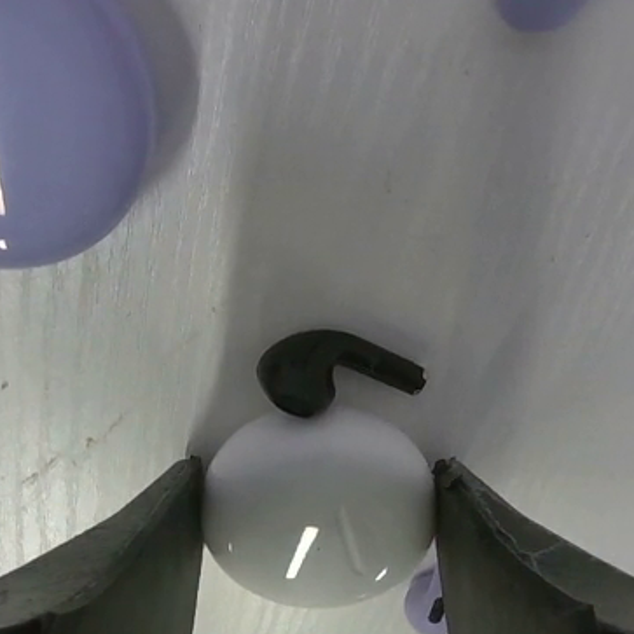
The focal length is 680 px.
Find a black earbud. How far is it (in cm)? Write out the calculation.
Pixel: (297, 367)
Opposite edges: (261, 385), (397, 354)
Size in the image = √((397 - 261)² + (385 - 354)²) = 139 px
True size ≈ 2.7 cm
Distance from the camera = focal length × true size / size in the image = 680 × 2.7 / 139 = 13.2 cm
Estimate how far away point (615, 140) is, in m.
0.11
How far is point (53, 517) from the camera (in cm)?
15.9
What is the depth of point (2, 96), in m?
0.09
